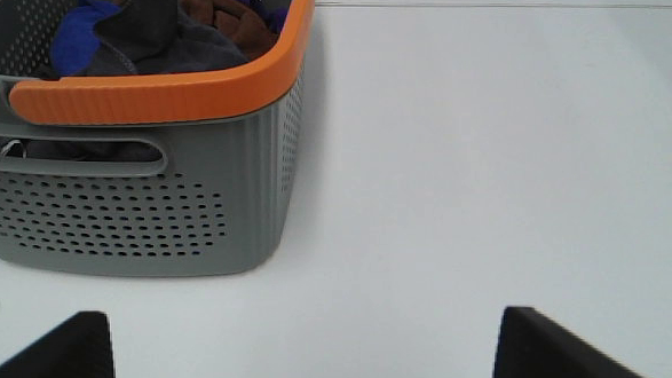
(1) Distance between end-effector fingertips and the dark charcoal-grey towel seen at x=163, y=37?
Options: 20.6cm | 40.5cm
Solution: 40.5cm
